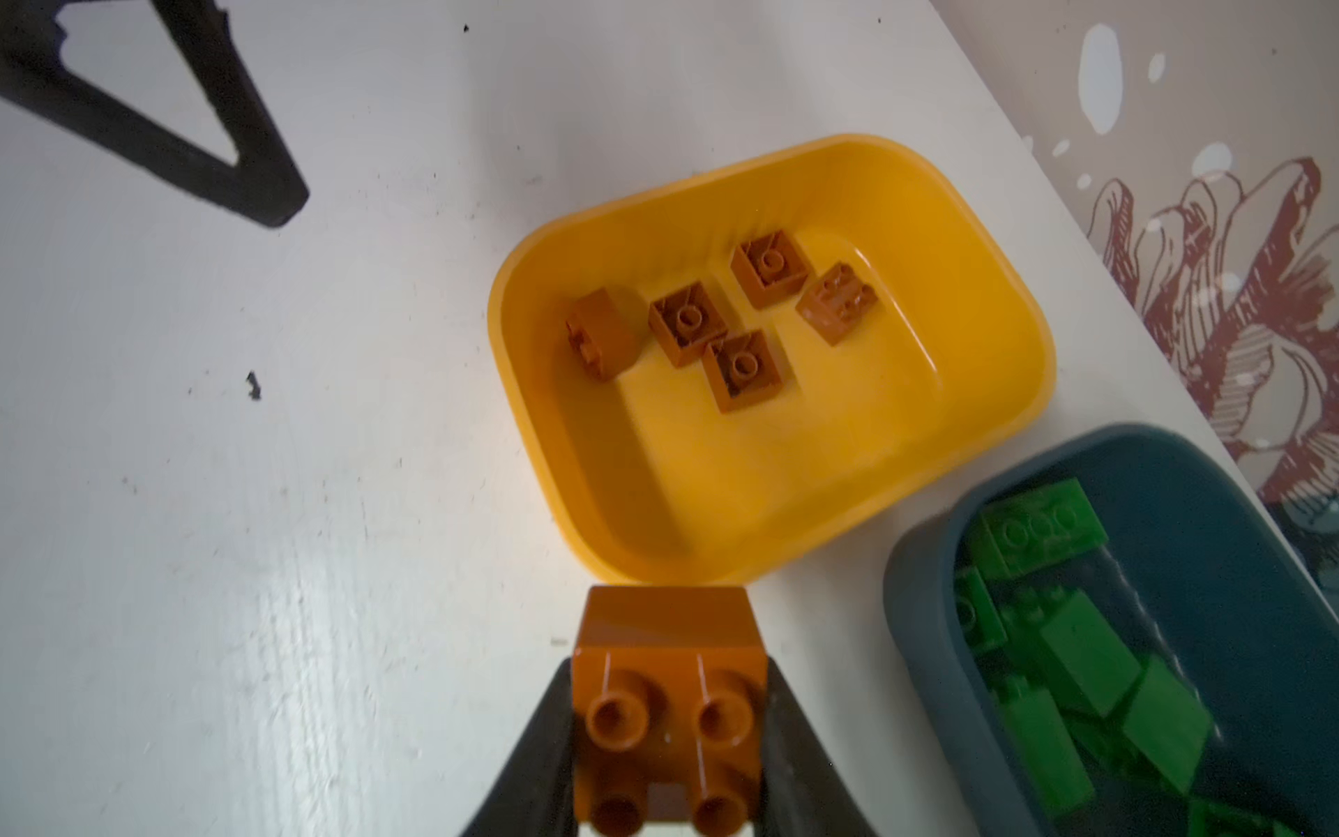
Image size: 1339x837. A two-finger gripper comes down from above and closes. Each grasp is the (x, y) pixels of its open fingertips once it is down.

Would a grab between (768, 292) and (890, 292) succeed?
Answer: No

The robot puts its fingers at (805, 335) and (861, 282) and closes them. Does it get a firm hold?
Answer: Yes

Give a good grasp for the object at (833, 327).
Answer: [[805, 334], [878, 306]]

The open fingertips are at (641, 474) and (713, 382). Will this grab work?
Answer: No

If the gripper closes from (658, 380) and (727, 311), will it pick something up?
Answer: Yes

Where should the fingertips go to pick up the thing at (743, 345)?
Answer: [[675, 395], [745, 319]]

